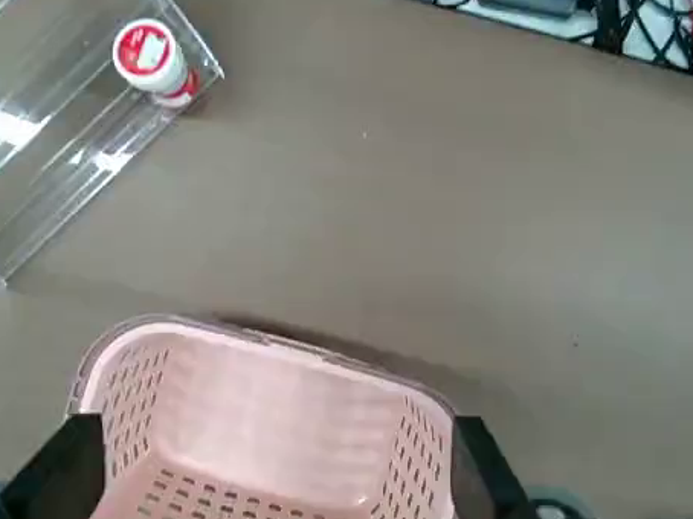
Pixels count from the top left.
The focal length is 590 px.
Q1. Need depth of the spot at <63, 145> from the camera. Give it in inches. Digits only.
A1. 23.0

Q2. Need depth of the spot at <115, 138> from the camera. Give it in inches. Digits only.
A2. 23.2

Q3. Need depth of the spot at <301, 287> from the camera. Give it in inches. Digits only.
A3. 23.9

